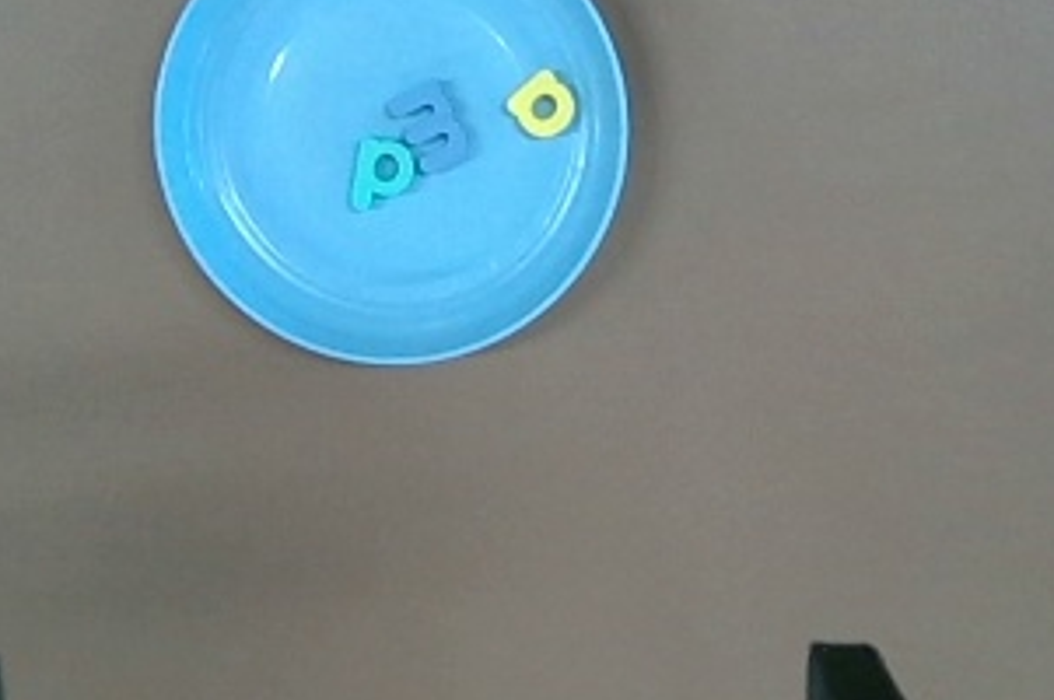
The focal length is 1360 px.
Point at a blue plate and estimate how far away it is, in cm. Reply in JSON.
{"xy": [299, 253], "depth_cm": 59.1}
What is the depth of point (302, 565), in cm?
61.0
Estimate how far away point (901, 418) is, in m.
0.59
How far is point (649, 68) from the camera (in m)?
0.58
